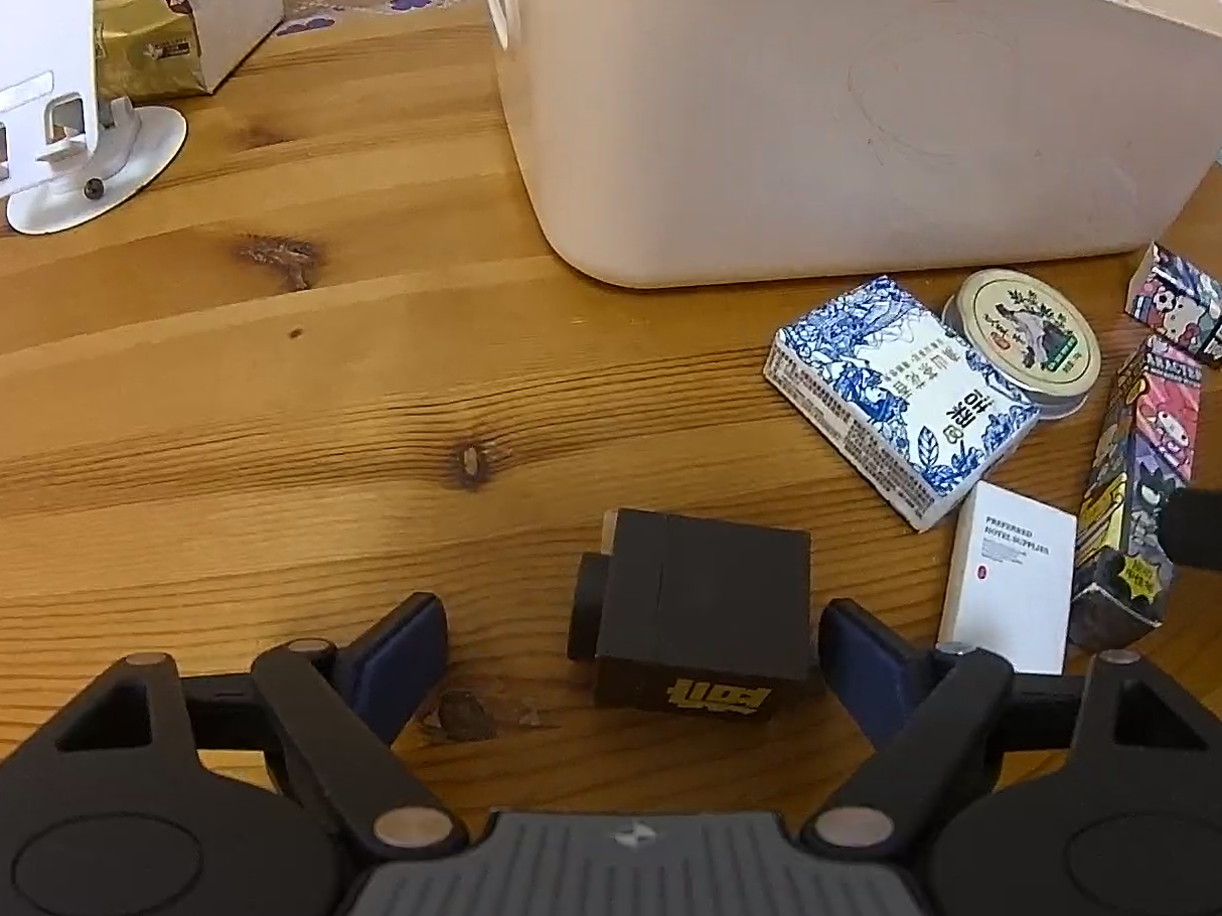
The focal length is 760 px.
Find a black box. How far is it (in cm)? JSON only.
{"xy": [686, 609], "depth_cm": 13.3}
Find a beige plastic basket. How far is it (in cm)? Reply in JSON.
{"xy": [776, 50], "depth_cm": 15.2}
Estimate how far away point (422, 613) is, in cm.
13.3
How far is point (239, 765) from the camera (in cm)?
13.6
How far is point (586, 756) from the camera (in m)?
0.149
